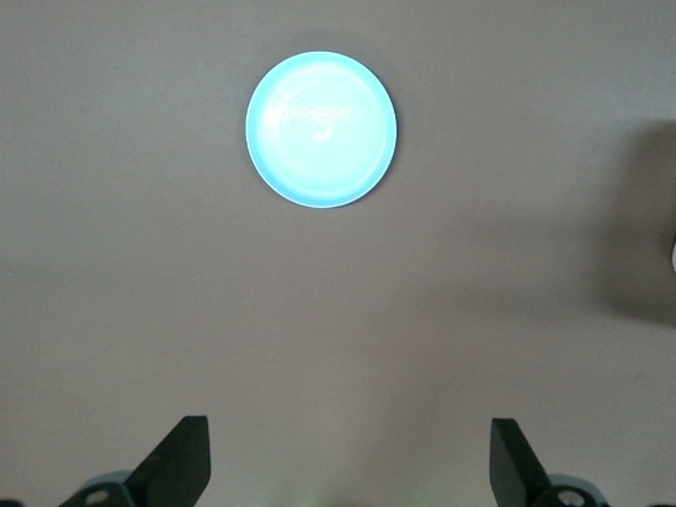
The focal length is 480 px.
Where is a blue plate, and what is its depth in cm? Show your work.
Location: (321, 124)
Endpoints: (320, 52), (320, 207)
Size in pixels = 207 - 52 = 155 px
Physical size ≈ 18.3 cm
Depth = focal length · physical size / size in pixels = 480 · 18.3 / 155 = 56.7 cm
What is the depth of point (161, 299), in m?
0.652
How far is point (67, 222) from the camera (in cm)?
63.2
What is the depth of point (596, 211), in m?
0.602
